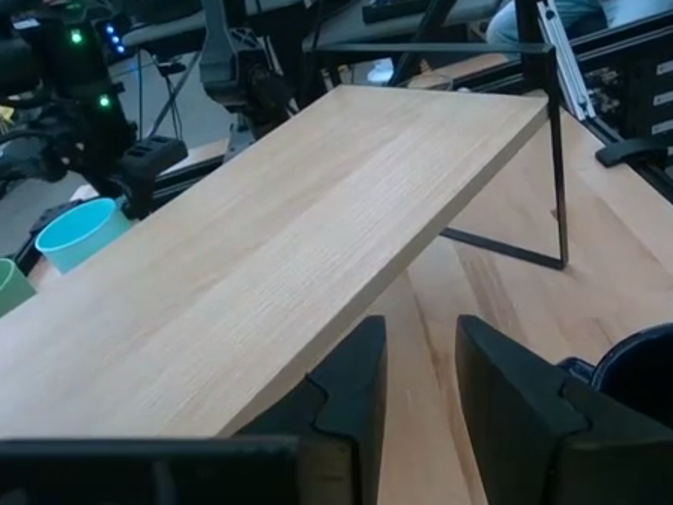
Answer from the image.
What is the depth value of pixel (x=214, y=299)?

Around 24.9 cm

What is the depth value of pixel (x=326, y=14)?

Around 93.5 cm

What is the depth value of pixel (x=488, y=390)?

Around 8.1 cm

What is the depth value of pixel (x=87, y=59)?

Around 45.3 cm

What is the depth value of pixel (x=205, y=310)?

Around 24.5 cm

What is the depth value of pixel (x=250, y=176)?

Around 34.7 cm

